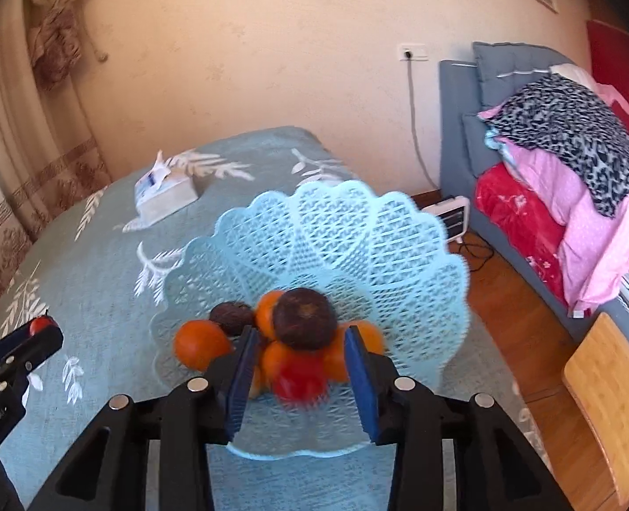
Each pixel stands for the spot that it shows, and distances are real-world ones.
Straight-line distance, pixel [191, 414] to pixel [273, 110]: 47.2 inches.
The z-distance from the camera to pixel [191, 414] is 2.3 inches.
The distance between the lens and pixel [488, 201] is 43.2 inches.
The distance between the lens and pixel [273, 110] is 41.1 inches.
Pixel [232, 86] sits 36.7 inches from the camera.
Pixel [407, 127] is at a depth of 48.9 inches.
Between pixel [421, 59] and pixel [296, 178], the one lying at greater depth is pixel [421, 59].
